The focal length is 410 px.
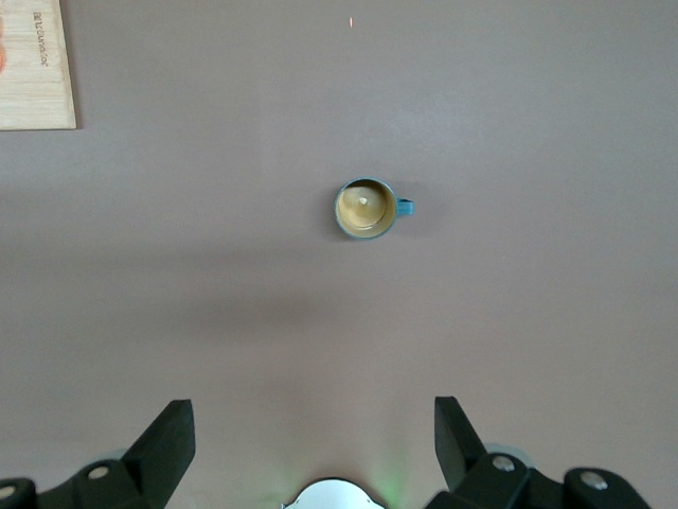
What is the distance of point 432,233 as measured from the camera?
63.5 cm

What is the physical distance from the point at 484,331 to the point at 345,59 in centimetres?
46.9

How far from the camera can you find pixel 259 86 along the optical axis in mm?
598

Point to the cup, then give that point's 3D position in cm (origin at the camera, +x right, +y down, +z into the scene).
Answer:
[368,208], at (4.0, -7.3, 62.5)

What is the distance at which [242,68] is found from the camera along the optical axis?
59.4cm

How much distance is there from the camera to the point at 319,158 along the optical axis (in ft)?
2.022

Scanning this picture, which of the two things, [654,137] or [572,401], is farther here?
[572,401]

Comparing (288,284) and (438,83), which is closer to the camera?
(438,83)

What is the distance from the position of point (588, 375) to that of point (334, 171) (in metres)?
0.535

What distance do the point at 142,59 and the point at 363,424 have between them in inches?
26.46

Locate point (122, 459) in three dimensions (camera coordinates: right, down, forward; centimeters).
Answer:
(-6.1, 5.6, 11.2)

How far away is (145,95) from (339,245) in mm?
365

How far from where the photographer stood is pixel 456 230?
633 millimetres

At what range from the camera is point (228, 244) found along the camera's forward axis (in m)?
0.645

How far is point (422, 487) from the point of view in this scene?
723 mm

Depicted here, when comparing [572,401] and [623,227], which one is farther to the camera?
[572,401]

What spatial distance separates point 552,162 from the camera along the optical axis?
61.0 centimetres

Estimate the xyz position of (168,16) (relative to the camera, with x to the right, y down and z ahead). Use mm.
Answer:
(-248, -344, 583)
